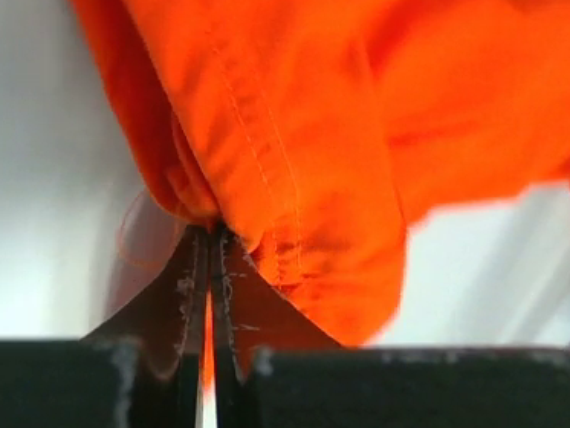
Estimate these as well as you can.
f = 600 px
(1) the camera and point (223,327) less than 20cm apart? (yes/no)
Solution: Yes
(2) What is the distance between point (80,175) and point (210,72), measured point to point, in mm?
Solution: Approx. 43mm
